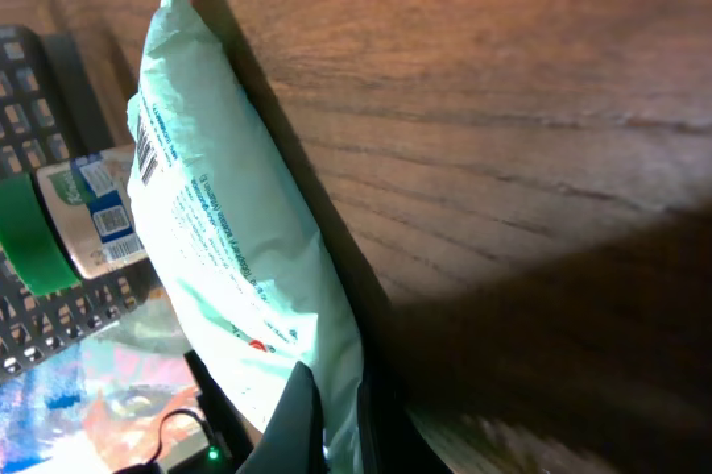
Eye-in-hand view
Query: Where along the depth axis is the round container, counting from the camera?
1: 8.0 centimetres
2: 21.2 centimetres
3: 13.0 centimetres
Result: 2: 21.2 centimetres
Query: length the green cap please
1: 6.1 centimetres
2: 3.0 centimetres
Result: 1: 6.1 centimetres
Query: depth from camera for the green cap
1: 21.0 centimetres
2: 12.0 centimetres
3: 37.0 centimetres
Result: 1: 21.0 centimetres
